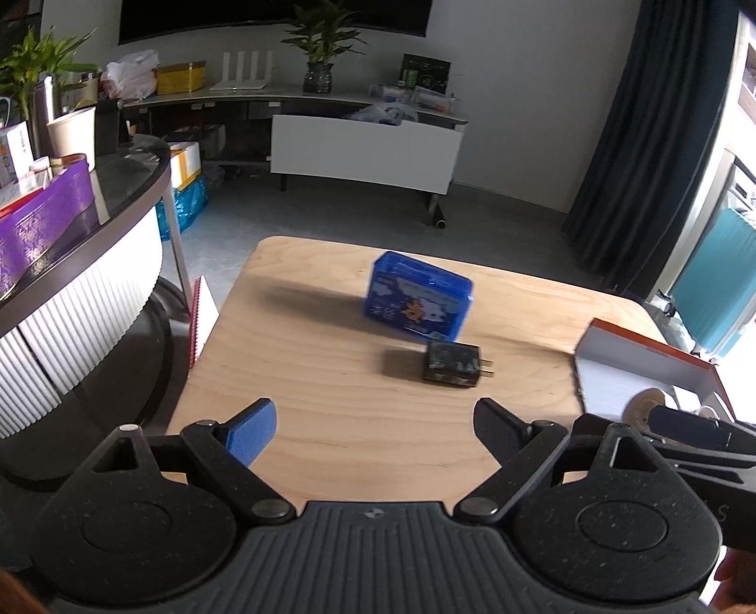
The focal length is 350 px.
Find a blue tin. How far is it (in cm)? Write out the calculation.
Position in the image: (424, 299)
Opposite edges: (370, 280), (466, 315)
Size in pixels = sqrt((466 - 370)^2 + (315 - 280)^2) = 102 px
Physical size: about 8.7 cm
Depth = focal length * physical size / size in pixels = 350 * 8.7 / 102 = 29.9 cm
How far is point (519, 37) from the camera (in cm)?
100.5
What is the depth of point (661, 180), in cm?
87.9
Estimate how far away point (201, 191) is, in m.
1.11
